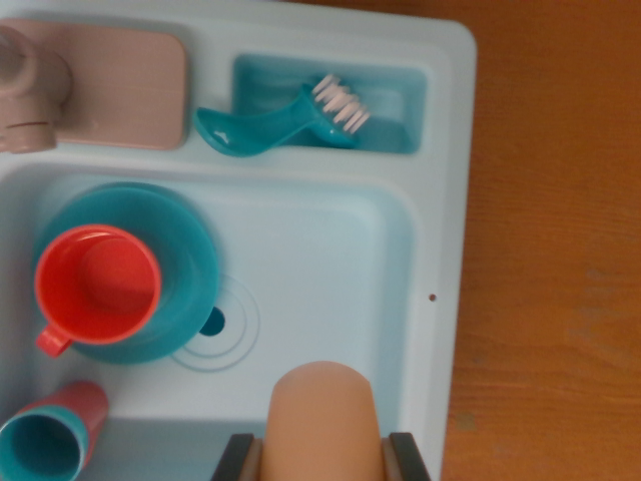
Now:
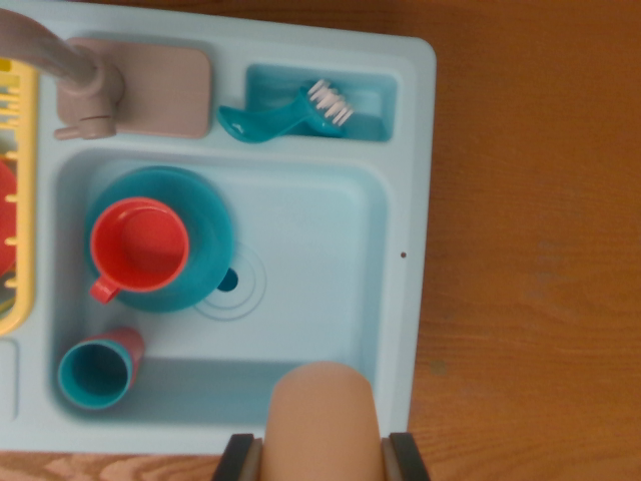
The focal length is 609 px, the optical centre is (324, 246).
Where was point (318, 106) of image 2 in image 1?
[326, 109]
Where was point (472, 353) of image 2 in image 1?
[506, 403]
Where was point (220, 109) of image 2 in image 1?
[199, 113]
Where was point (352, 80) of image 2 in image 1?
[368, 75]
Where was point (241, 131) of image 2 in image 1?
[226, 141]
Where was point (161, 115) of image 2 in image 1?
[121, 120]
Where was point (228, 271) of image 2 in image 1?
[213, 310]
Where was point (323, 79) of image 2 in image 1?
[331, 74]
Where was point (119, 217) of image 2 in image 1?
[73, 249]
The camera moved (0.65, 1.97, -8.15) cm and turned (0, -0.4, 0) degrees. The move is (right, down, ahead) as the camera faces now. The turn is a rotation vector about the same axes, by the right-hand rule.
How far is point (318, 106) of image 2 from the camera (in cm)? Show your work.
In image 1: (326, 109)
Lens distortion: small
Corrected for the turn = (326, 109) rotated by (0, 0.4, 0) degrees = (330, 109)
Disparity in x = 330 - 318 = 12 px
Pixels from centre = 330 - 324 = 6 px
Depth = (focal length * move right - pixels from centre * move ahead) / disparity = (609 * 0.65 - 6 * (-8.15)) / 12 = (395.85 - (-48.9)) / 12 = 444.75 / 12 = 37.1 cm
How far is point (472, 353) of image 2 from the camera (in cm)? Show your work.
In image 1: (506, 403)
Lens distortion: small
Corrected for the turn = (506, 403) rotated by (0, 0.4, 0) degrees = (511, 403)
Disparity in y = 403 - 353 = 50 px
Pixels from centre = 403 - 246 = 157 px
Depth = (focal length * move down - pixels from centre * move ahead) / disparity = (609 * 1.97 - 157 * (-8.15)) / 50 = (1199.73 - (-1279.55)) / 50 = 2479.28 / 50 = 49.6 cm
